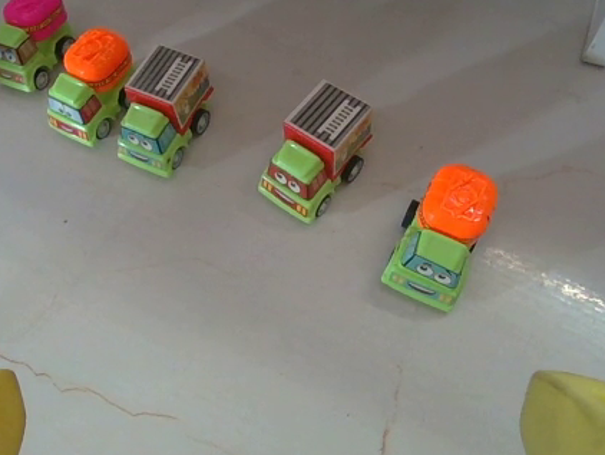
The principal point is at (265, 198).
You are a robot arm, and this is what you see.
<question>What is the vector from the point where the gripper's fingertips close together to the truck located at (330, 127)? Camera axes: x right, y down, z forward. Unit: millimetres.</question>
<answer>(25, -62, 135)</answer>
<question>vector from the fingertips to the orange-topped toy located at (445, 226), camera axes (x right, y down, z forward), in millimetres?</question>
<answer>(65, -23, 114)</answer>
